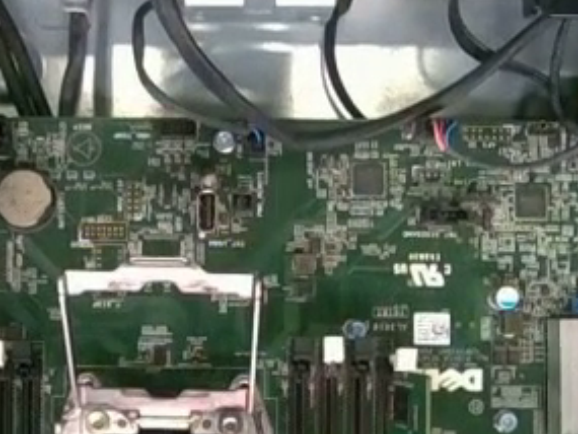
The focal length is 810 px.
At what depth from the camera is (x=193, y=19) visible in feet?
0.725

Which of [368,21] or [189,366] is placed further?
[368,21]

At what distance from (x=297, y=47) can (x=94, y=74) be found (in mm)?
77

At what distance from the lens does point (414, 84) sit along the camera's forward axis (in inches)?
12.39

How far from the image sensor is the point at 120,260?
11.15 inches

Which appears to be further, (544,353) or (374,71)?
(374,71)

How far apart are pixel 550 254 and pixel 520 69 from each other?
66mm

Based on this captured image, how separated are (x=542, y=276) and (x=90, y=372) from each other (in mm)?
164

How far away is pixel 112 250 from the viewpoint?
283 mm

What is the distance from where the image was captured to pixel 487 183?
299 mm

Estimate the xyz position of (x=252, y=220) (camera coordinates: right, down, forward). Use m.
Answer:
(-0.013, 0.001, 0.289)

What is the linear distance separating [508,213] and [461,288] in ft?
0.104

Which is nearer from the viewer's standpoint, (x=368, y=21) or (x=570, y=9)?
(x=570, y=9)

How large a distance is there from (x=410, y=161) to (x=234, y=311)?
0.272ft

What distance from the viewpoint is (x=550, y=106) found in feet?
1.042

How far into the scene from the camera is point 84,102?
0.994 ft

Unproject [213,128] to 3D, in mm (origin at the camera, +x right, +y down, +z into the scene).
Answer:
(-27, -31, 292)

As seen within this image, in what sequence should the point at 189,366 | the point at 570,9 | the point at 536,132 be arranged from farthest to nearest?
the point at 536,132 → the point at 189,366 → the point at 570,9

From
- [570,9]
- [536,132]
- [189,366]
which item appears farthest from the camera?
[536,132]

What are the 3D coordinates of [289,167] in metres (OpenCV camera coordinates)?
(-0.001, -0.017, 0.293)

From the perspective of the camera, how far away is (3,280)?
0.911 ft

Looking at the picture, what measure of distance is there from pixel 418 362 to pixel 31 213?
5.76 inches

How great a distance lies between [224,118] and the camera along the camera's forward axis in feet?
0.961
